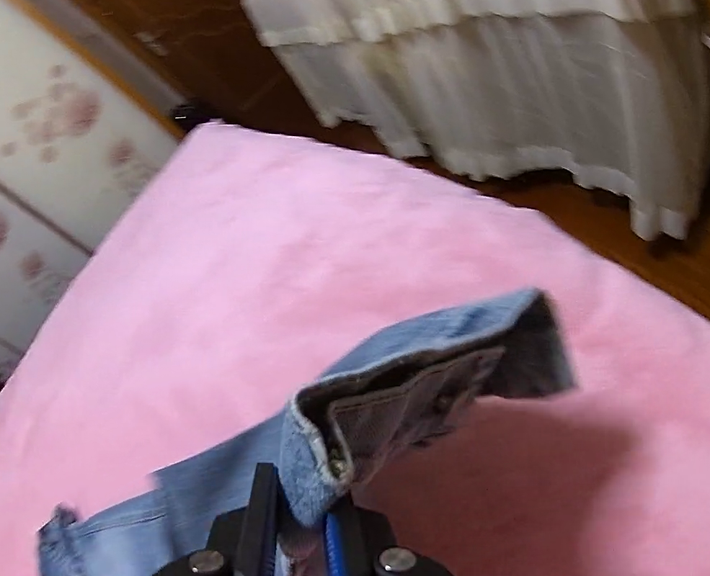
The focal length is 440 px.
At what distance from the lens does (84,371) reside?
76.1 centimetres

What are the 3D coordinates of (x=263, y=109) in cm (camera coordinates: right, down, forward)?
(-50.8, -107.6, 245.1)

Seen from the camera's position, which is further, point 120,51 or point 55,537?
point 120,51

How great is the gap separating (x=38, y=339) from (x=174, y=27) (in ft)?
5.918

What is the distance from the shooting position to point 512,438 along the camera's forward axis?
259 mm

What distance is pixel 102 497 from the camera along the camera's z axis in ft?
1.552

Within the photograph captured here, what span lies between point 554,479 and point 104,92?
206.9 cm

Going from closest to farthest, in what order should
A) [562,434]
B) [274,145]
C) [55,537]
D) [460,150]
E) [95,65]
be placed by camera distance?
1. [562,434]
2. [55,537]
3. [274,145]
4. [460,150]
5. [95,65]

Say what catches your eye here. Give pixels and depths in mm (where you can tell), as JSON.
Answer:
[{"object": "pink bed", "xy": [658, 513], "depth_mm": 180}, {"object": "denim sleeve cuff", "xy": [432, 381]}, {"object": "white draped table", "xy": [476, 21], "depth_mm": 764}]

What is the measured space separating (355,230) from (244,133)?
24.37 inches

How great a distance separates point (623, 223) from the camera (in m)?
0.874

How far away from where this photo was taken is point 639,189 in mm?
728

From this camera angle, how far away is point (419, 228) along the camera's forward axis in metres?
0.425

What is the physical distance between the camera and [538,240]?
35.1 cm

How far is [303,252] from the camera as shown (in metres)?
0.516

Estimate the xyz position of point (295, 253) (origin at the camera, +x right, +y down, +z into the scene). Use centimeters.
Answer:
(-7.0, -4.1, 52.5)

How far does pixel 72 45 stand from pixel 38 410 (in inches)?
61.35

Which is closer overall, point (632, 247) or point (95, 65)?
point (632, 247)
